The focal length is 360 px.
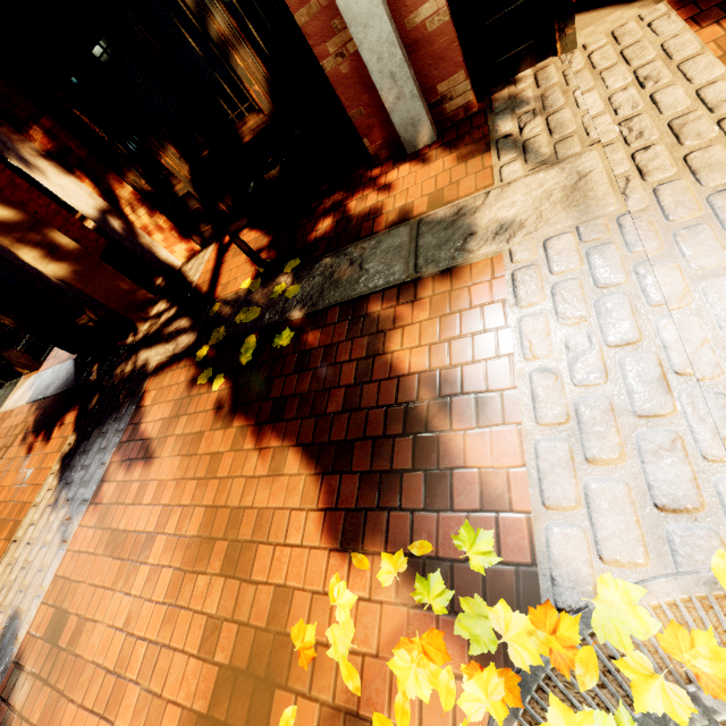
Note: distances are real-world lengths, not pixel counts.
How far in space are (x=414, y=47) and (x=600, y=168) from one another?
6.20 feet

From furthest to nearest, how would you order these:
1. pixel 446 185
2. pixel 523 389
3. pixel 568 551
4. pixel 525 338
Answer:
pixel 446 185, pixel 525 338, pixel 523 389, pixel 568 551

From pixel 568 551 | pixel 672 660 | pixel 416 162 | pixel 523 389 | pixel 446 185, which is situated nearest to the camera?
pixel 672 660

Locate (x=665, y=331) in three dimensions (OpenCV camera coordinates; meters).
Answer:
(1.28, -0.13, 1.53)

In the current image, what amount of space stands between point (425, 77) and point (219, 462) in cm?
358

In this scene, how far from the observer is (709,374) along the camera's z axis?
4.52 ft

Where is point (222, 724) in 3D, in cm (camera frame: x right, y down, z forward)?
(-66, 170, 171)

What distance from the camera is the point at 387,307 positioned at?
8.41 ft

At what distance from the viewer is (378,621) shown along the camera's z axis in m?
1.57

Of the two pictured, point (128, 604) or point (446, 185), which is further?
point (446, 185)

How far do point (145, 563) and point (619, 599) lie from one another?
280cm

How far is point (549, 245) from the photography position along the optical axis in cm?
207

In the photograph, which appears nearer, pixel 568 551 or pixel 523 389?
pixel 568 551

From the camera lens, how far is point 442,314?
2.26 metres

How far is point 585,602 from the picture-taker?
124 centimetres

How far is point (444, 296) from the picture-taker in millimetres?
2330

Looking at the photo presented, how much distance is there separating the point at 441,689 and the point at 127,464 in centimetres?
318

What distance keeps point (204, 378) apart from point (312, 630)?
91.4 inches

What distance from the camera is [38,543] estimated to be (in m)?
3.41

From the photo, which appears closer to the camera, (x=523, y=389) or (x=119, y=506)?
(x=523, y=389)

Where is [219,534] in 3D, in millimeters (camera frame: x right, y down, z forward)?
(-911, 1091, 2305)

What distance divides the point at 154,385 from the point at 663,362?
13.8ft

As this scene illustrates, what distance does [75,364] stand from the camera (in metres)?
5.62
